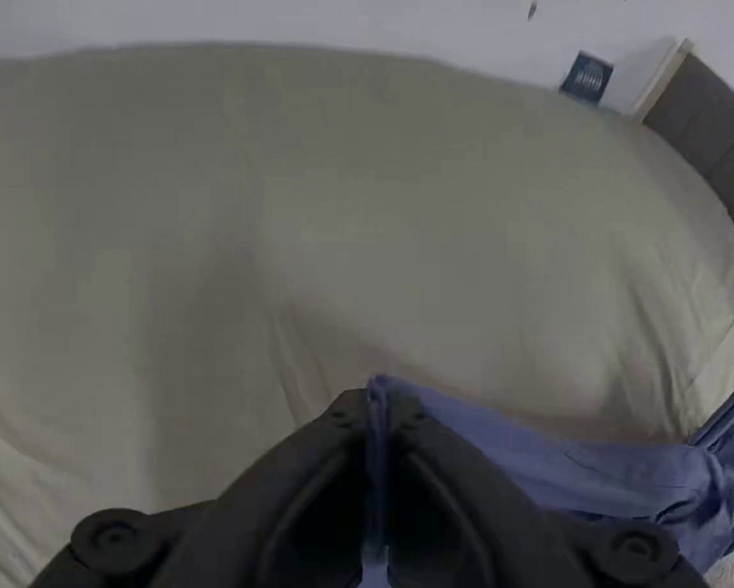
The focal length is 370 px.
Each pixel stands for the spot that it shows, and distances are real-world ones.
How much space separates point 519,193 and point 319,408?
0.412 metres

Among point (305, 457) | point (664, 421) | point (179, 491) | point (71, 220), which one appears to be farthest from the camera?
point (664, 421)

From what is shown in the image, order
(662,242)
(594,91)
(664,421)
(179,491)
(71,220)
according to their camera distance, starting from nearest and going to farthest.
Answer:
(179,491) → (71,220) → (664,421) → (662,242) → (594,91)

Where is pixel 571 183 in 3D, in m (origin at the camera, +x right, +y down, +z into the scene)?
(0.359, -0.185, 0.552)

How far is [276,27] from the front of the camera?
0.609 m

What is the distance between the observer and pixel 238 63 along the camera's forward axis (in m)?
0.538

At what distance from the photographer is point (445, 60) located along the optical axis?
0.743 meters

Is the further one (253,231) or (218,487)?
(253,231)

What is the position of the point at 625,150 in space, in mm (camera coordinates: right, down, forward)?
(654, -341, 713)

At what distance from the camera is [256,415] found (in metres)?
0.279

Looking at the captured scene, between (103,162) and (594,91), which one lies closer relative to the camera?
(103,162)

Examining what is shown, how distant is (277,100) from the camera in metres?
0.493

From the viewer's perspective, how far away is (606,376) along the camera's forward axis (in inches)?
14.52

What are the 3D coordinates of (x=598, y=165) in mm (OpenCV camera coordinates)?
(480, -252, 619)

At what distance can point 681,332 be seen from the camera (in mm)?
433

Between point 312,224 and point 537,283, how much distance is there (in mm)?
276

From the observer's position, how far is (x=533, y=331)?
378 millimetres

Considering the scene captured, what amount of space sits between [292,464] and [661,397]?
0.507 meters

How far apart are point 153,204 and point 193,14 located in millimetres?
518

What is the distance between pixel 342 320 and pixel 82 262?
271mm

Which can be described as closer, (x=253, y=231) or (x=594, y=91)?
(x=253, y=231)

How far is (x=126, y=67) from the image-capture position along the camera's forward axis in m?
0.476

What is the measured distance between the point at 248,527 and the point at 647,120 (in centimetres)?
139.0
